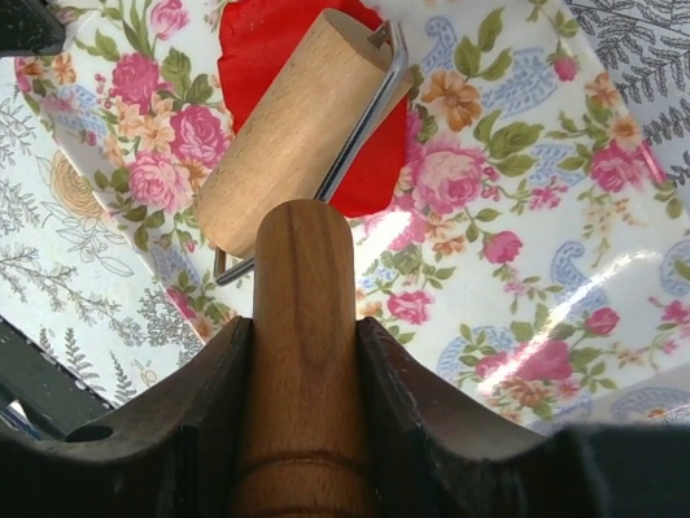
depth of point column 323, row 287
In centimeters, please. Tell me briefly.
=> Estimated at 13.0 cm.
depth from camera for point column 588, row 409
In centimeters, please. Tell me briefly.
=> Approximately 26.8 cm.
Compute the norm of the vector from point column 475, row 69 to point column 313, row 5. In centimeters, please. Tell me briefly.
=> 7.1 cm
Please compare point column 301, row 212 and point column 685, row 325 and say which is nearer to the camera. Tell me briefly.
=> Point column 301, row 212, it seems.
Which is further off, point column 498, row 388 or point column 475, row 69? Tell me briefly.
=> The farther one is point column 498, row 388.
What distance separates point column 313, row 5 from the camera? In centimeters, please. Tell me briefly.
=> The camera is 22.8 cm from point column 313, row 5.
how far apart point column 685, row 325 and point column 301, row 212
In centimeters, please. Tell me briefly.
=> approx 18.9 cm
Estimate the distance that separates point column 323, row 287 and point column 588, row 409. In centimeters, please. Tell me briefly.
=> 19.3 cm or so.
